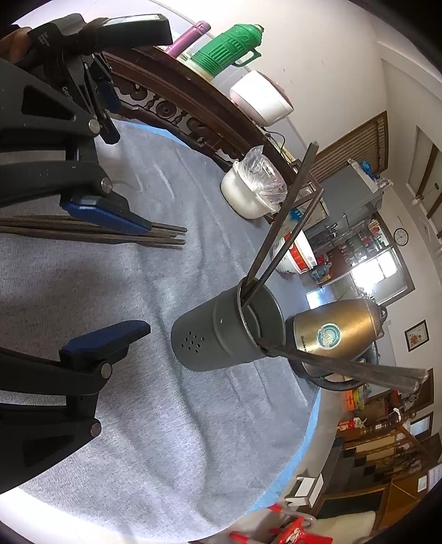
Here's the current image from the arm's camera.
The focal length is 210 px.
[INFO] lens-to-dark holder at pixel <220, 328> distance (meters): 0.18
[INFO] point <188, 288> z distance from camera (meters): 0.28
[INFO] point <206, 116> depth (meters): 0.50
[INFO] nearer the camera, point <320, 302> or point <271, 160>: point <271, 160>
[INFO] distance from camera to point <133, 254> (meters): 0.23
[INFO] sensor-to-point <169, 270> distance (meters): 0.27
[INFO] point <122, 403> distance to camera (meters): 0.15
